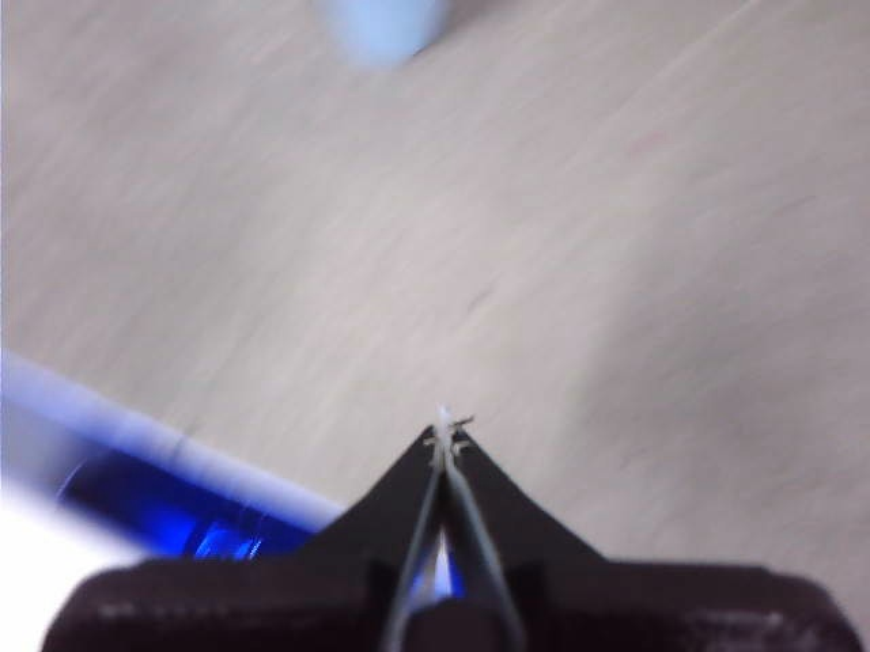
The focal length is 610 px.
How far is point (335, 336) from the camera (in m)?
0.323
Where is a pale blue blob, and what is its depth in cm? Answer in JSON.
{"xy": [384, 27], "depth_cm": 32.5}
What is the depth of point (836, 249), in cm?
34.3
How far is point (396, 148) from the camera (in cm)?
35.0
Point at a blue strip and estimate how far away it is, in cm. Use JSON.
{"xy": [150, 496], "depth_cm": 29.8}
